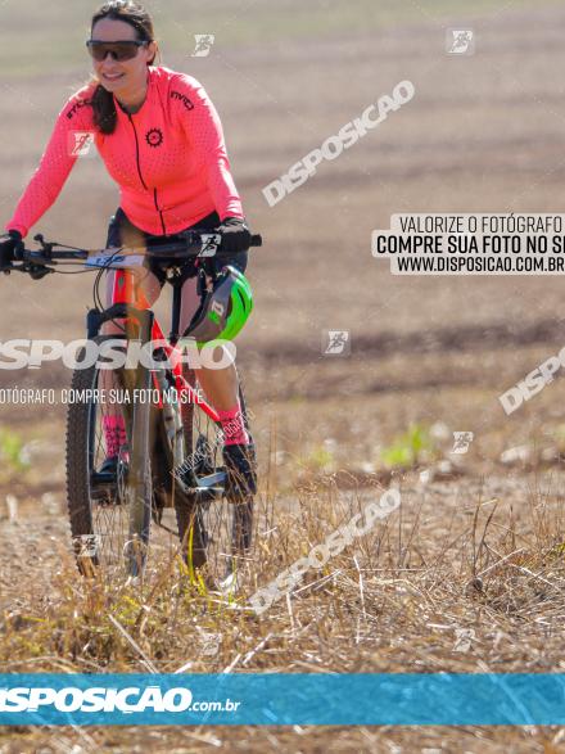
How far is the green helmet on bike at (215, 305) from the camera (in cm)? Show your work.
Opposite edges: (238, 270), (199, 343)
Physical size ≈ 32.8 cm
Apparent size = sqrt((238 - 199)^2 + (343 - 270)^2) = 83 px
Focal length ≈ 3090 px
Distance from the camera = focal length * physical size / apparent size = 3090 * 32.8 / 83 = 1221.1 cm
